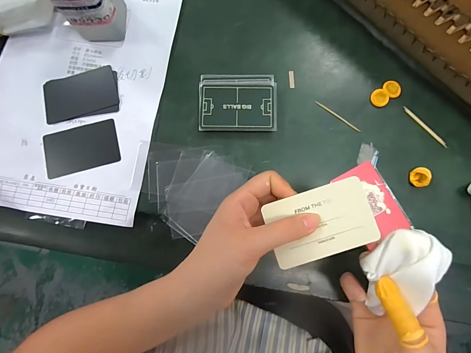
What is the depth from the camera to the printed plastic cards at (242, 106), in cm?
31.4
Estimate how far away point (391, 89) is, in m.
0.316
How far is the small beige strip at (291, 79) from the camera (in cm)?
32.6
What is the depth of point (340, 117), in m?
0.313
